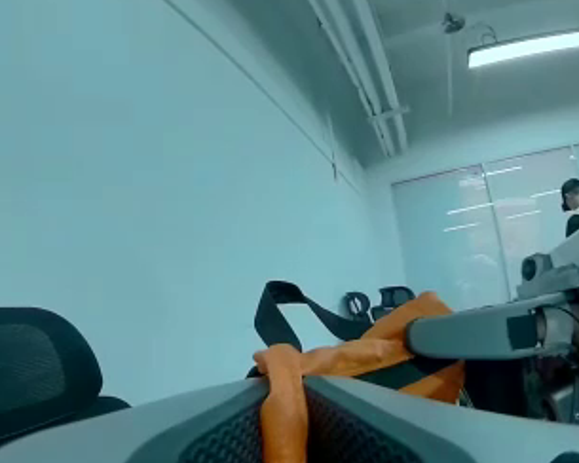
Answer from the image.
The distance between the lens and point (304, 88) is 7.0 ft.
The distance between the lens and point (264, 230) is 3.9 ft.
The distance between the lens and point (59, 16) is 1.6 ft.
